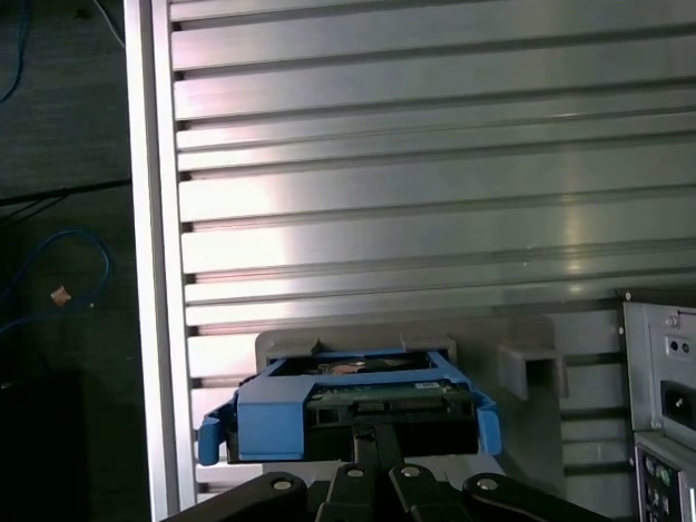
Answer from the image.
Q: Which is the more distant of the carrier at (271, 424) and the point at (359, 500)?
A: As for the carrier at (271, 424) and the point at (359, 500), the farther away is the carrier at (271, 424).
Q: Which is the more distant of the slatted tabletop at (438, 163) and the point at (9, 261)?
A: As for the slatted tabletop at (438, 163) and the point at (9, 261), the farther away is the point at (9, 261).
Q: Which is the more distant of the point at (164, 217) and the case at (665, 406)?
A: As for the point at (164, 217) and the case at (665, 406), the farther away is the point at (164, 217).
Q: Which is the more distant of the point at (252, 257) and the point at (68, 166)?
A: As for the point at (252, 257) and the point at (68, 166), the farther away is the point at (68, 166).
